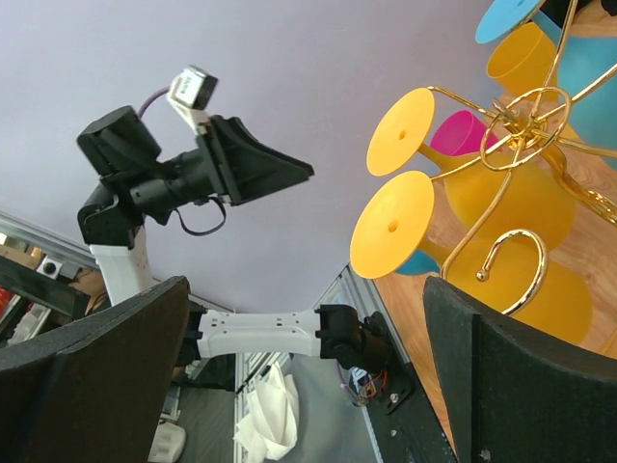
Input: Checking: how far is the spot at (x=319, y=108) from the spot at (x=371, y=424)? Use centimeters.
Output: 59 cm
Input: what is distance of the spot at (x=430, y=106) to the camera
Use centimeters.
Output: 29 cm
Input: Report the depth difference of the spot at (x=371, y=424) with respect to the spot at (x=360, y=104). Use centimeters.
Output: -14 cm
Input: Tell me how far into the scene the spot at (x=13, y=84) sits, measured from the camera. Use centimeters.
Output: 73 cm
